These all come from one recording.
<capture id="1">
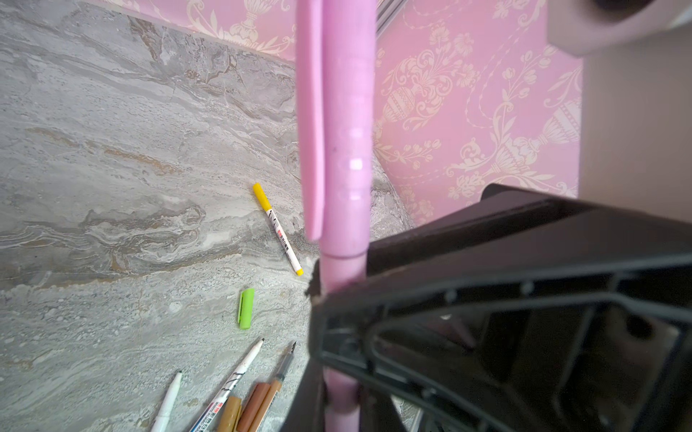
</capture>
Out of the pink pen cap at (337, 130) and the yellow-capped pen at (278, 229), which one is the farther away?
the yellow-capped pen
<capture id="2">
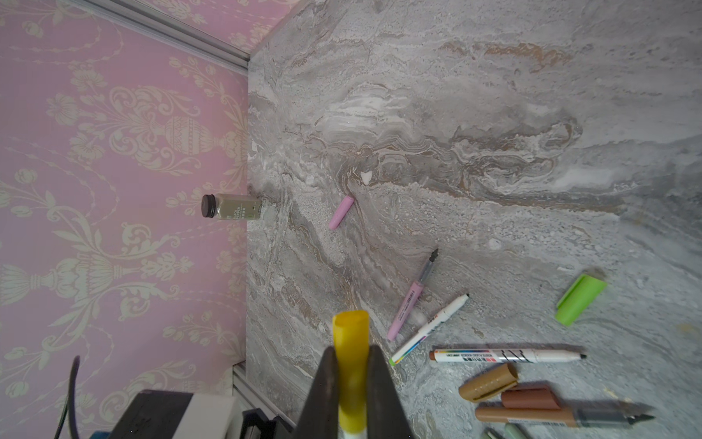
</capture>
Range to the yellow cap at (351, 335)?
0.085 meters
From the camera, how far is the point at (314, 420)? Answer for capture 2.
0.064 meters
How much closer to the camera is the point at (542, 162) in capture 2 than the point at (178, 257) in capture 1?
0.044 meters
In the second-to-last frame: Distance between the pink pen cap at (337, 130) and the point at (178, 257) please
0.285 meters
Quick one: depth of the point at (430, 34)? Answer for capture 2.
0.292 meters
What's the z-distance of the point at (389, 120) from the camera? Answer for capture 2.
0.332 meters
